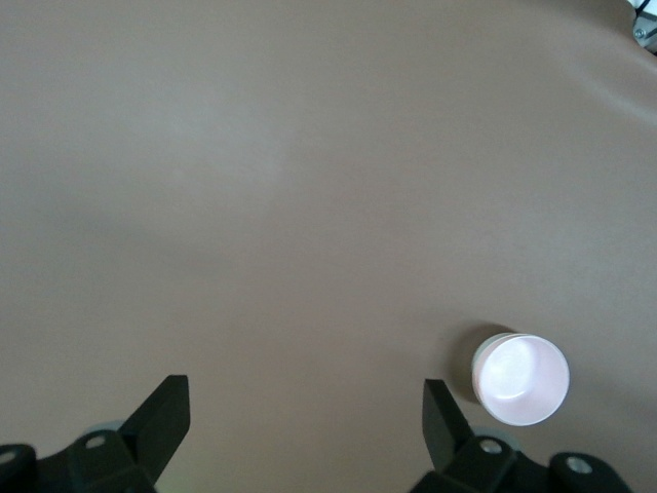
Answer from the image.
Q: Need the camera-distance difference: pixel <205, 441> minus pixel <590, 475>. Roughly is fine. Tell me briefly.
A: 50 centimeters.
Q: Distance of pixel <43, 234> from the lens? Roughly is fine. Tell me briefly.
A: About 59 centimeters.
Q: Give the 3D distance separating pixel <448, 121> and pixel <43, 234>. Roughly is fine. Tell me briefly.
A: I get 62 centimeters.
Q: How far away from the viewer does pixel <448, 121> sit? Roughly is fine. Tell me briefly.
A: 55 centimeters.
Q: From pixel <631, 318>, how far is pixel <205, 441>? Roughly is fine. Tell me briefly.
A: Around 64 centimeters, point to point.
